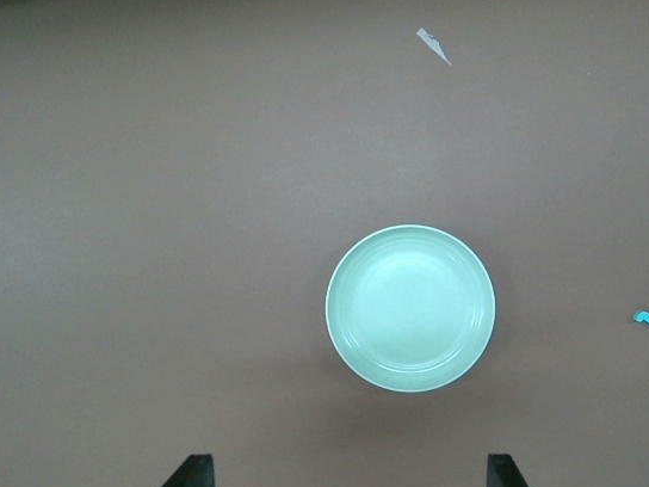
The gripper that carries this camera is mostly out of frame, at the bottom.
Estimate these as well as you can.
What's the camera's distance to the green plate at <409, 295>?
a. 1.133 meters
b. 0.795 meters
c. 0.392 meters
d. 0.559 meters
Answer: d.
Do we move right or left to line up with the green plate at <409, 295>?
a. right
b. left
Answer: a.
